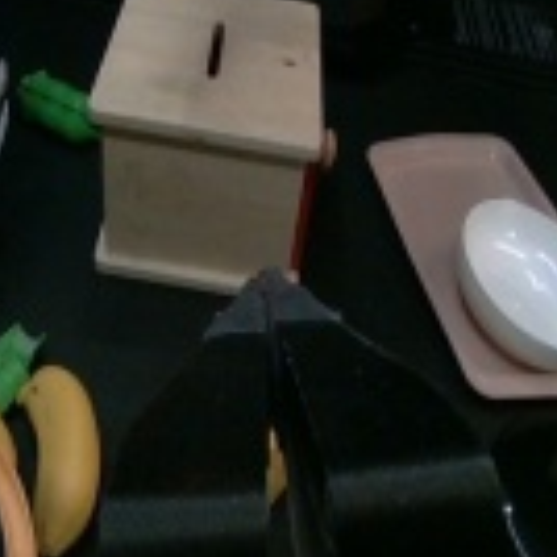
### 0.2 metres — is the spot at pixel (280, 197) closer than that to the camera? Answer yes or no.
No

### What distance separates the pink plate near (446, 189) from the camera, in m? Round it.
0.57 metres

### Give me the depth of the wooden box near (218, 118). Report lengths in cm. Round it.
40 centimetres

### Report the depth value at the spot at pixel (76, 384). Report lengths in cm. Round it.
39 centimetres

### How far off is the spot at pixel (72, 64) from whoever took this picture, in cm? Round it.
62 centimetres

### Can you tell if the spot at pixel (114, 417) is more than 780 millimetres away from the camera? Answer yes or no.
No

